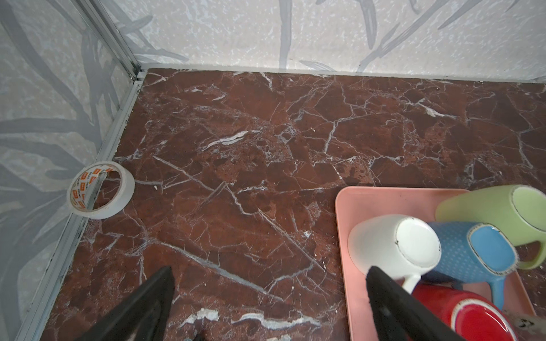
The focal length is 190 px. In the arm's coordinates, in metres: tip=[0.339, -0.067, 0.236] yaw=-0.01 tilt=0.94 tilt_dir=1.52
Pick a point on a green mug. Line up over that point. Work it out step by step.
Green mug: pixel (480, 207)
Spot straight below the gripper: (263, 277)
Error right in the picture: about 0.307 m
Error up in the picture: about 0.079 m
Picture right, in the arm's axes = (cos(yaw), sin(yaw)) = (cos(-0.01), sin(-0.01)) = (1.000, -0.010)
Picture up, in the arm's axes = (-sin(yaw), cos(yaw)) = (0.010, 1.000)
Move = error right * picture right + error up * picture up = 0.307 * (1.000, -0.010) + 0.079 * (0.010, 1.000) = (0.308, 0.076) m
Goal = tip + move = (0.339, -0.067) + (0.308, 0.076) = (0.647, 0.009) m
Distance to move = sqrt(0.308^2 + 0.076^2) = 0.317 m
Lined up before the move (within 0.02 m)? 0.317 >= 0.02, so no
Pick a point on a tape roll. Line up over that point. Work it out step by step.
Tape roll: pixel (82, 186)
Spot straight below the gripper: (263, 277)
Error right in the picture: about -0.316 m
Error up in the picture: about 0.135 m
Picture right, in the arm's axes = (cos(yaw), sin(yaw)) = (cos(-0.01), sin(-0.01)) = (1.000, -0.010)
Picture up, in the arm's axes = (-sin(yaw), cos(yaw)) = (0.010, 1.000)
Move = error right * picture right + error up * picture up = -0.316 * (1.000, -0.010) + 0.135 * (0.010, 1.000) = (-0.315, 0.138) m
Goal = tip + move = (0.339, -0.067) + (-0.315, 0.138) = (0.024, 0.071) m
Distance to move = sqrt((-0.315)^2 + 0.138^2) = 0.344 m
Lined up before the move (within 0.02 m)? 0.344 >= 0.02, so no
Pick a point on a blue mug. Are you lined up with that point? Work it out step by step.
Blue mug: pixel (478, 257)
Spot straight below the gripper: (263, 277)
Error right in the picture: about 0.240 m
Error up in the picture: about 0.016 m
Picture right, in the arm's axes = (cos(yaw), sin(yaw)) = (cos(-0.01), sin(-0.01)) = (1.000, -0.010)
Picture up, in the arm's axes = (-sin(yaw), cos(yaw)) = (0.010, 1.000)
Move = error right * picture right + error up * picture up = 0.240 * (1.000, -0.010) + 0.016 * (0.010, 1.000) = (0.240, 0.014) m
Goal = tip + move = (0.339, -0.067) + (0.240, 0.014) = (0.579, -0.053) m
Distance to move = sqrt(0.240^2 + 0.014^2) = 0.240 m
Lined up (within 0.02 m)? 0.240 >= 0.02, so no
